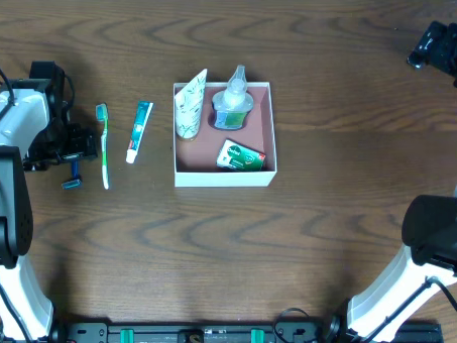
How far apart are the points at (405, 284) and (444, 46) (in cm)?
32.6
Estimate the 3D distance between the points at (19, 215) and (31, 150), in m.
0.356
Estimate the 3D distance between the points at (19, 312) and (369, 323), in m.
0.482
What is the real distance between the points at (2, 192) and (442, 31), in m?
0.627
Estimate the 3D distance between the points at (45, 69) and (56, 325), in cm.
41.4
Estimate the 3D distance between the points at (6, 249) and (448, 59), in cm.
62.0
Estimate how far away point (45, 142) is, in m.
0.794
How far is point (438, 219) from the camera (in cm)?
47.7
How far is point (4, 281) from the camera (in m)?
0.561
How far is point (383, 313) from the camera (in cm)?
62.0
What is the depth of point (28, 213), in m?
0.551
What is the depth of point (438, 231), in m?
0.474
